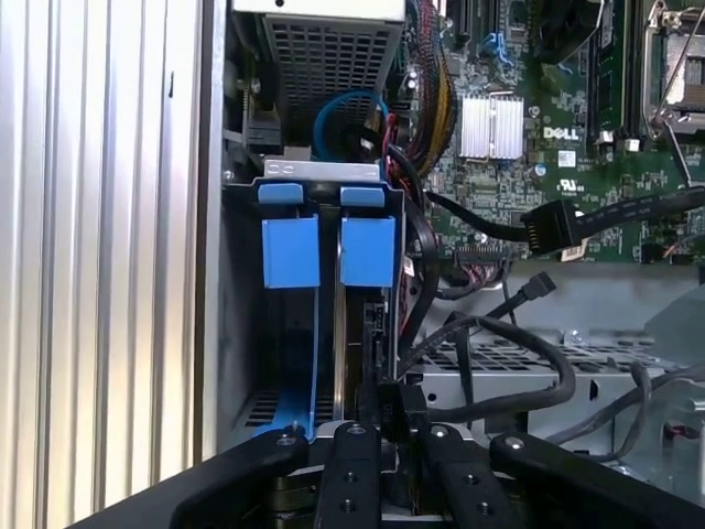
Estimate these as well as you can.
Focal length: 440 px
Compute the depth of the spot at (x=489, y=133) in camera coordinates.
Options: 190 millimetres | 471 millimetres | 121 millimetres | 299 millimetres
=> 299 millimetres
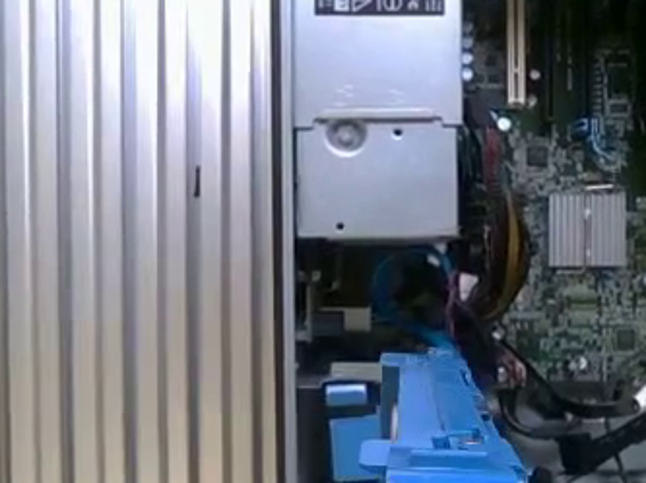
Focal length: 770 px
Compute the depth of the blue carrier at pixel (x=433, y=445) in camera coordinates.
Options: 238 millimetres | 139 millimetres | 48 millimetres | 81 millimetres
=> 139 millimetres
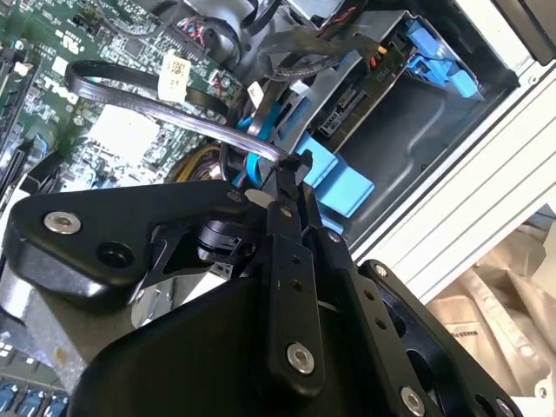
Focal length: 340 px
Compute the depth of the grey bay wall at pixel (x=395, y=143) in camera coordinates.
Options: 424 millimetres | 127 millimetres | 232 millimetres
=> 232 millimetres
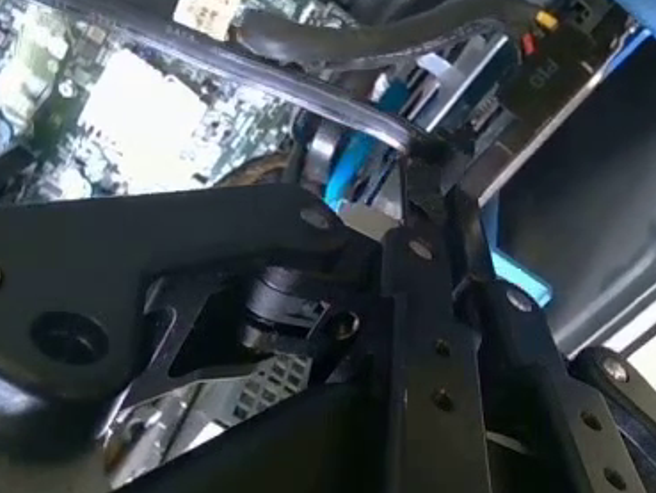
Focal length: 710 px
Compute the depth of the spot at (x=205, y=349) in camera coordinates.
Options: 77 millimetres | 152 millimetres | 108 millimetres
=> 108 millimetres
